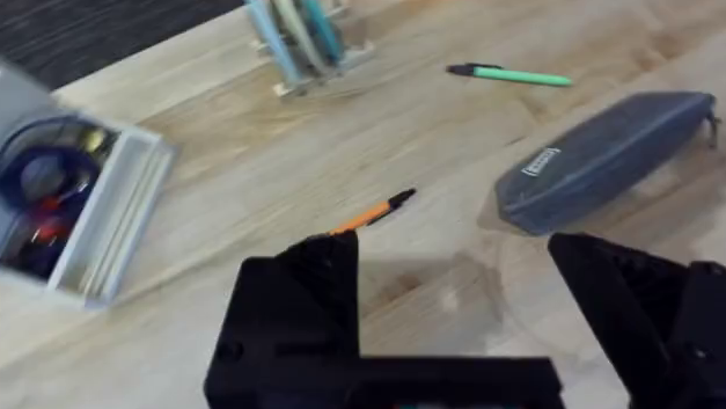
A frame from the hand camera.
The z-distance from the camera to the orange pen seen at [374, 213] is 464 millimetres.
Looking through the camera, the spot at [8, 231] is about 420 millimetres away.
The real-world distance between the bag seen at [606, 160] and the green pen seen at [513, 75] is approximately 169 millimetres.
In this image, the depth of the bag seen at [606, 160] is roughly 381 millimetres.
A string stretched from the spot at [151, 60] to the orange pen seen at [374, 213] would measure 334 millimetres.
